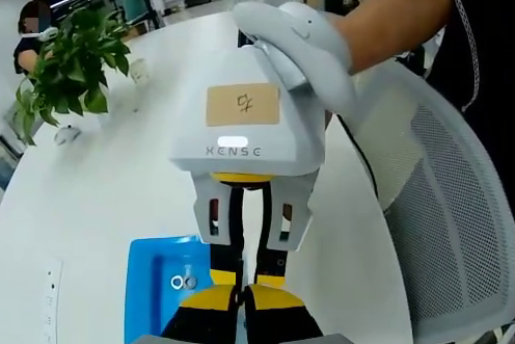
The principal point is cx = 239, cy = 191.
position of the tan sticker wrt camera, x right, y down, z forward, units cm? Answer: [-0.2, -2.8, 7.2]
